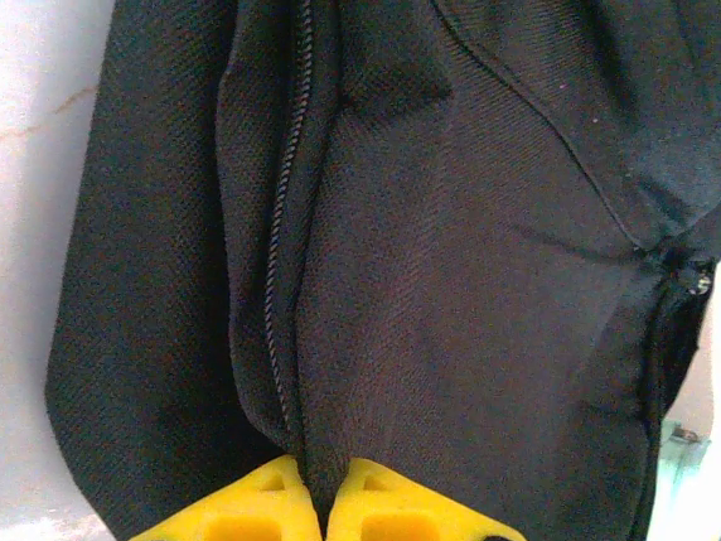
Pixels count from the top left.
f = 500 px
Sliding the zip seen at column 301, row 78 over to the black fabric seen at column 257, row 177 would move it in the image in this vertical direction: down.
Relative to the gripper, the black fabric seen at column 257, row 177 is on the left.
